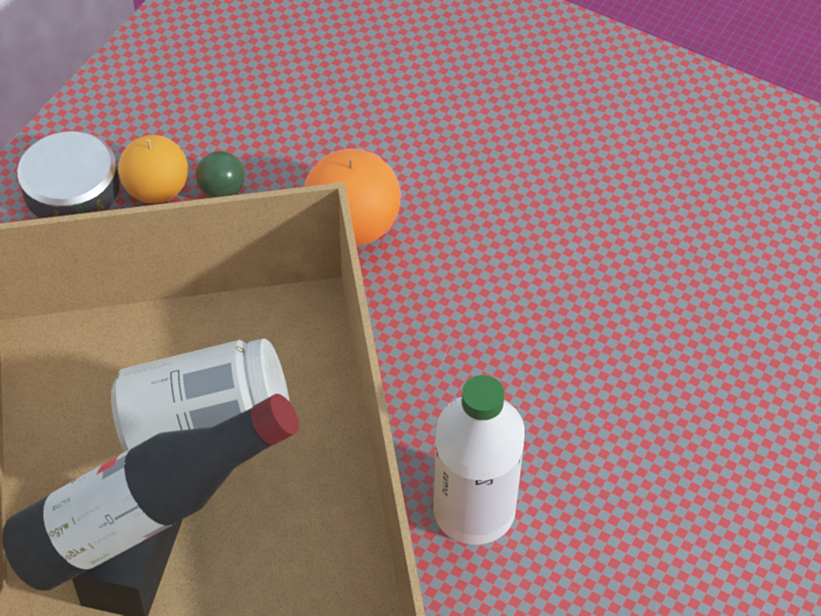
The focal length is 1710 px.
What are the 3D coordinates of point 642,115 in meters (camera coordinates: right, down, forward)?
(0.214, -0.178, 1.572)

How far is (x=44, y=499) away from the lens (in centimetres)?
119.9

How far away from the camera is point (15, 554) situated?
1190 mm

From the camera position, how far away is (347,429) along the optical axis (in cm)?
136.5

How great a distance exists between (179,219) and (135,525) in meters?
0.296

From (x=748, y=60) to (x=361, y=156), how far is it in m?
1.570

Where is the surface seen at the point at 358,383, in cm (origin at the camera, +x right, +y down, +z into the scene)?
(-4.2, 6.2, 139.1)

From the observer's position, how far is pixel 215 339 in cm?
141.5

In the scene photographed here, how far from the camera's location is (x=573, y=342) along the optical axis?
1.420 meters

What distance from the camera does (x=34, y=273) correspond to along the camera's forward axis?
1.383 metres

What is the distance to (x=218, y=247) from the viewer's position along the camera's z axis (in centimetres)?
139.5

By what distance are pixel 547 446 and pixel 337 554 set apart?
7.59 inches

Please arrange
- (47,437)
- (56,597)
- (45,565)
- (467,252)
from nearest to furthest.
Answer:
(45,565)
(56,597)
(47,437)
(467,252)

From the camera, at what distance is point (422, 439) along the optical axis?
4.473 ft

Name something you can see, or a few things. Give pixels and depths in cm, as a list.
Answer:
- can (68, 175): 147.7 cm

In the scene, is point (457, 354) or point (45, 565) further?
point (457, 354)

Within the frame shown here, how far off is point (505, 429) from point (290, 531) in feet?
0.676

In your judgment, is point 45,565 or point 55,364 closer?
point 45,565
